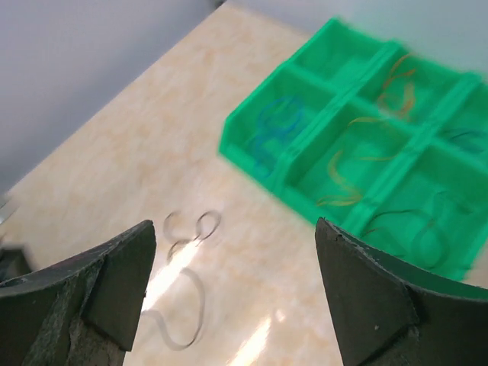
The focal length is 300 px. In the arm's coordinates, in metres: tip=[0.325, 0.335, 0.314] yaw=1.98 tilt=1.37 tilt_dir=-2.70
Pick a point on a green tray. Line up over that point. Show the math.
Green tray: pixel (329, 133)
Where the gripper would land: (277, 302)
Error right in the picture ~ 0.096 m
Error up in the picture ~ 0.229 m
Picture right, in the arm's axes = (cos(yaw), sin(yaw)) = (cos(1.98), sin(1.98)) = (-0.398, 0.917)
Picture up, in the arm's axes = (-sin(yaw), cos(yaw)) = (-0.917, -0.398)
Move = error right * picture right + error up * picture up = 0.096 * (-0.398, 0.917) + 0.229 * (-0.917, -0.398) = (-0.248, -0.003) m
Goal = tip + move = (0.325, 0.335) + (-0.248, -0.003) = (0.077, 0.332) m
Length of the move = sqrt((-0.248)**2 + (-0.003)**2) = 0.248 m
Already lined up (within 0.02 m)? 0.248 >= 0.02, so no
